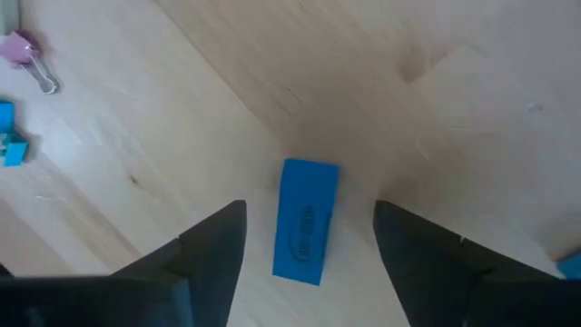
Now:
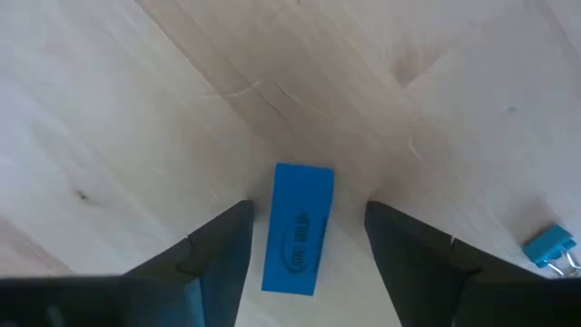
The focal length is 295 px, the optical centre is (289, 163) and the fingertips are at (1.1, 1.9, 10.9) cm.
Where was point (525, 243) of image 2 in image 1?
[559, 259]
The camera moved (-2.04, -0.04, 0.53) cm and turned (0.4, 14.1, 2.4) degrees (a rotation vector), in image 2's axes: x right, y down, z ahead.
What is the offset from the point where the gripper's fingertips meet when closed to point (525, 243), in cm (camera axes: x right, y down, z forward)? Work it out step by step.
In image 1: (559, 259)
Lens distortion: small
Without the rotation = (559, 259) rotated by (-0.4, -14.1, -2.4) degrees = (452, 237)
Disparity in x = 452 − 525 = -73 px
Pixels from centre = 452 − 289 = 163 px
Depth = (focal length × move right − pixels from centre × move ahead) / disparity = (295 × (-2.04) − 163 × 0.53) / (-73) = (-601.8 − 86.39) / (-73) = -688.19 / (-73) = 9.4 cm
Right of the camera = (x − centre x) × depth / focal length = (525 − 289) × 9.4 / 295 = 7.5 cm
Down from the camera = (y − centre y) × depth / focal length = (243 − 163) × 9.4 / 295 = 2.5 cm
Offset = (right, down, depth) − fingertips = (7.5, 2.5, 9.4) − (1.1, 1.9, 10.9) = (6.4, 0.6, -1.5) cm
Between the fingers? no
